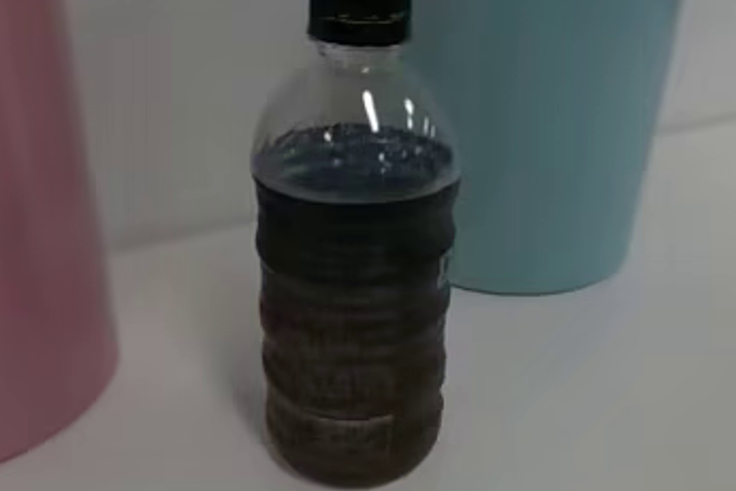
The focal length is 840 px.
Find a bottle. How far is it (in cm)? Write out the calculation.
Location: (359, 227)
Endpoints: (257, 222), (453, 222)
Span in the image = 453 - 257 = 196 px
Actual span: about 6.4 cm
Distance from the camera = focal length * actual span / span in the image = 840 * 6.4 / 196 = 27.4 cm
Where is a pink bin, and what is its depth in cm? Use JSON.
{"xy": [13, 116], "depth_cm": 27.3}
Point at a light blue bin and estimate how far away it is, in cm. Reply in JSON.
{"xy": [536, 28], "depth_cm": 37.1}
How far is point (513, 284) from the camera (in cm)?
44.2
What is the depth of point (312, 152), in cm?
25.5
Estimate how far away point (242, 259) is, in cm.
46.3
